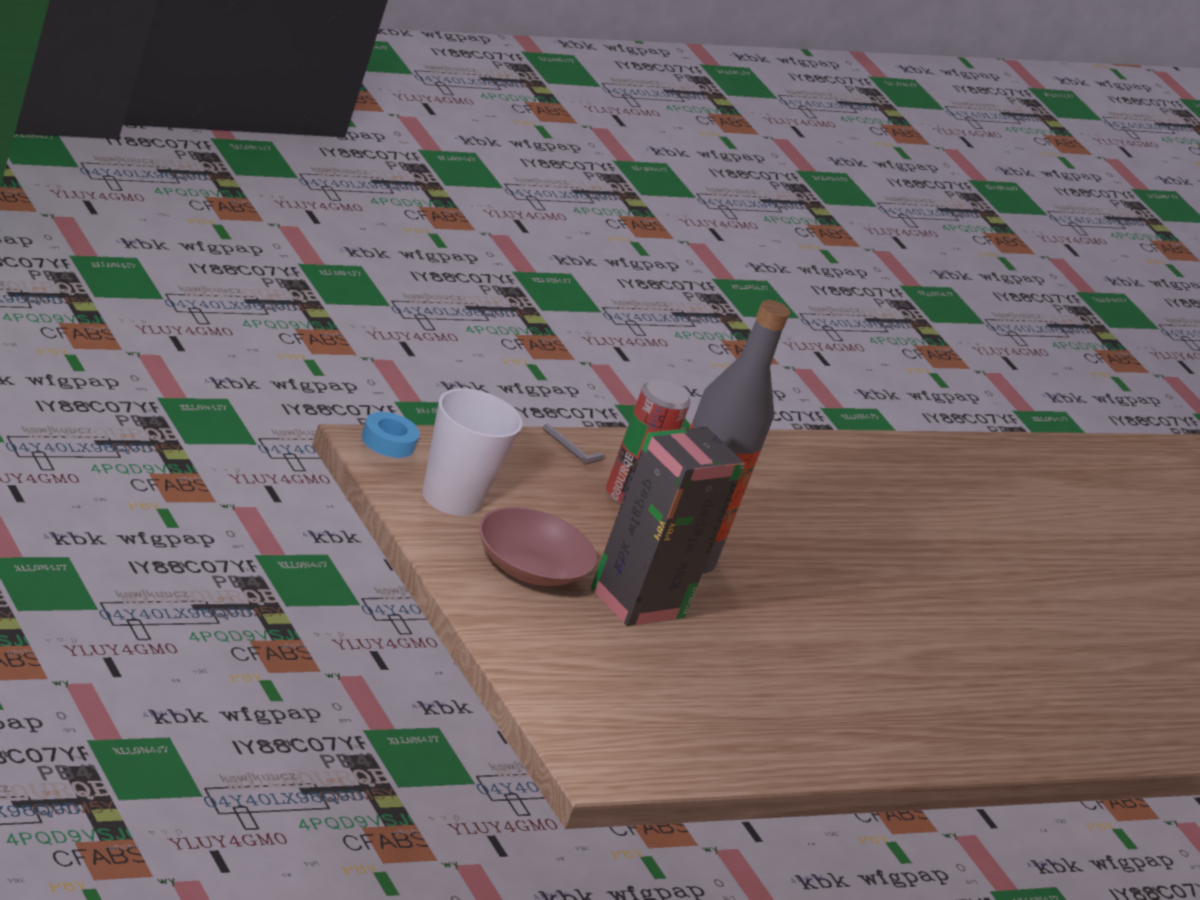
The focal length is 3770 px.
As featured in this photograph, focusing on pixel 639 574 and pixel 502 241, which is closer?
pixel 639 574

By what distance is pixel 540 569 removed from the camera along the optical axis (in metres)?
3.78

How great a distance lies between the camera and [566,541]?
381.9 centimetres

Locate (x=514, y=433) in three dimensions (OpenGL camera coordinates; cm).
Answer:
(-8.6, 1.7, -378.9)

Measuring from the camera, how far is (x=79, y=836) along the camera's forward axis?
4625mm

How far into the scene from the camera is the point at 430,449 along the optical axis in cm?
382.2

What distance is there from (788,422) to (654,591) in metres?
2.39

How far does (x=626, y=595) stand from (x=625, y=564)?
0.102 feet

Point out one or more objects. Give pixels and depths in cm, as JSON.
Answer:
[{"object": "cup", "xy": [468, 449], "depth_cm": 377.9}]

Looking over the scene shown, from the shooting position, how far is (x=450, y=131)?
21.785ft

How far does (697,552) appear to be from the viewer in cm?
374.6

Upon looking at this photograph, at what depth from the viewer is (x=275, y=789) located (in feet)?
15.85

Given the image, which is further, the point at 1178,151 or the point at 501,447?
the point at 1178,151

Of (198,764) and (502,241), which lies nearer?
(198,764)

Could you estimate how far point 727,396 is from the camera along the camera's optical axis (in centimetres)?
378.6

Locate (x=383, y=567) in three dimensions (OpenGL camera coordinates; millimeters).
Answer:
(-308, -167, -5361)

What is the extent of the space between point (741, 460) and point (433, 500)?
1.093 feet

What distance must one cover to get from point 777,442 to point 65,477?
147.6 cm
